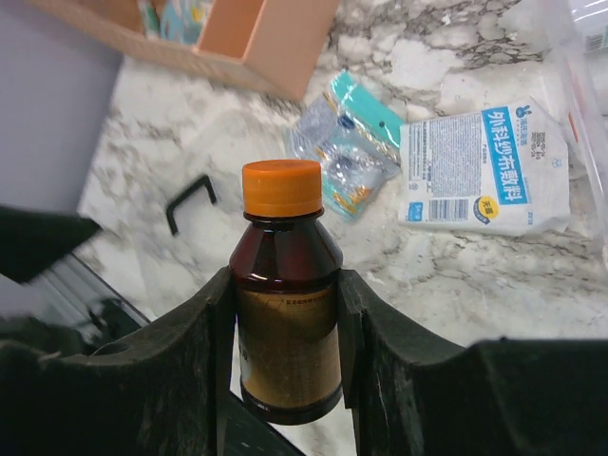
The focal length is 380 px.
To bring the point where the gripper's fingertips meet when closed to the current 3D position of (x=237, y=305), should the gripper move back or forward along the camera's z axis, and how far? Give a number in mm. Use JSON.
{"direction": "back", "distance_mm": 47}

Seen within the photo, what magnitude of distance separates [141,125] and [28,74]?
16.4 centimetres

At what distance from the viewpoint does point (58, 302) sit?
23.11 inches

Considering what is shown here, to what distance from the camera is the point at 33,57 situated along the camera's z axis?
1.638 ft

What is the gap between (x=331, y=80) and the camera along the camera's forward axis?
0.36 metres

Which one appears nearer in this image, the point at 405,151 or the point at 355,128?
the point at 405,151

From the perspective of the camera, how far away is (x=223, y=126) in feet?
1.41

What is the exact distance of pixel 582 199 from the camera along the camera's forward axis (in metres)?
0.25

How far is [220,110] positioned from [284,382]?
0.37m

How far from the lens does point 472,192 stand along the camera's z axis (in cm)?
26.8

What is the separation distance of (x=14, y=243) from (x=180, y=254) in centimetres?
22.4

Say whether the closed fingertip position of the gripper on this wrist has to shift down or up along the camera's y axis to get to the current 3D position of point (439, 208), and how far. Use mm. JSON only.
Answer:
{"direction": "up", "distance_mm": 34}

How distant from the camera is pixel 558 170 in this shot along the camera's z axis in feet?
0.80

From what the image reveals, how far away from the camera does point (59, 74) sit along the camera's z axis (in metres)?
0.53

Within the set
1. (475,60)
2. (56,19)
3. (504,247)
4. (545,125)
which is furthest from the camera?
(56,19)

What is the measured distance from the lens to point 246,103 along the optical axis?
41.4cm

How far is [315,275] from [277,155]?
0.28 metres

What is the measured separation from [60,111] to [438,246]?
56.5 cm

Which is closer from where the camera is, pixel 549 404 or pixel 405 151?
pixel 549 404

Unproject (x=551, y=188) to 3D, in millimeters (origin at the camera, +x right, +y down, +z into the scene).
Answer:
(161, -27, 242)

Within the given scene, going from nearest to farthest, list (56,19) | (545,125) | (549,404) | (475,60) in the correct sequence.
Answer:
(549,404)
(545,125)
(475,60)
(56,19)

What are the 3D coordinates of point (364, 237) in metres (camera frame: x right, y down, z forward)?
(0.051, 0.007, 0.327)

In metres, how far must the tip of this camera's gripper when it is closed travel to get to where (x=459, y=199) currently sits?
0.18

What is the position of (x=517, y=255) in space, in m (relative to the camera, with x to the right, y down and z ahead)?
(0.151, 0.018, 0.264)

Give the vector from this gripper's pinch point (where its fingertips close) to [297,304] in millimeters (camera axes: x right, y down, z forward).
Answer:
(4, 7, -22)

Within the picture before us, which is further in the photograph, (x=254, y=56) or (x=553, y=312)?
(x=254, y=56)
